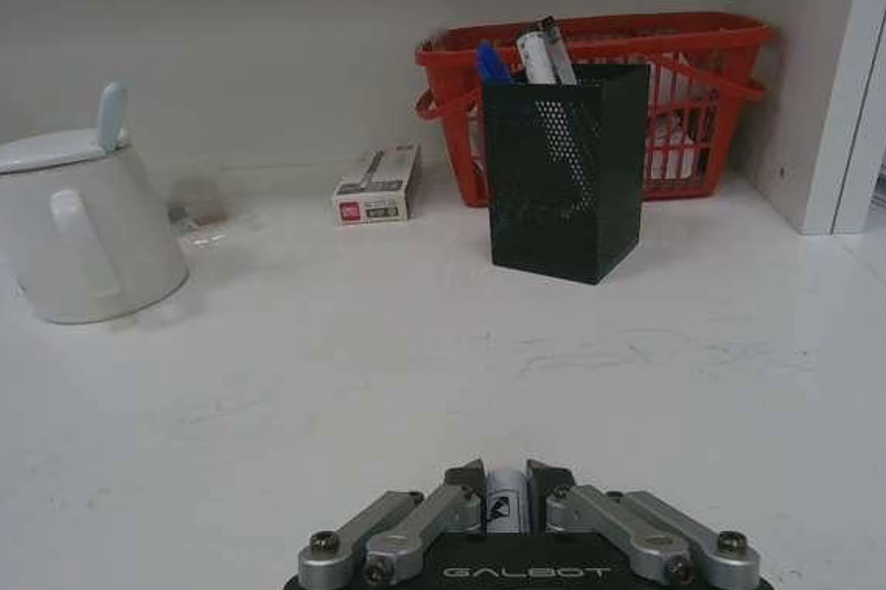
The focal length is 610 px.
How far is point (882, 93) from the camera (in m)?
0.34
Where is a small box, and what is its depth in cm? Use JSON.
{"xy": [375, 193], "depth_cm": 46.0}
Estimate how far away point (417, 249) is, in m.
0.42
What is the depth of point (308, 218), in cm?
48.9
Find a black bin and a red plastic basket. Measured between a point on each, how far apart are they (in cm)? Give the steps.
Black bin: pixel (565, 143), depth ≈ 32.0 cm
Red plastic basket: pixel (698, 53), depth ≈ 39.2 cm
Offset across the image ≈ 12.8 cm
Depth offset = 39.2 − 32.0 = 7.2 cm
Distance = √(offset across the image² + depth offset²) = √(12.8² + 7.2²) = 14.7 cm
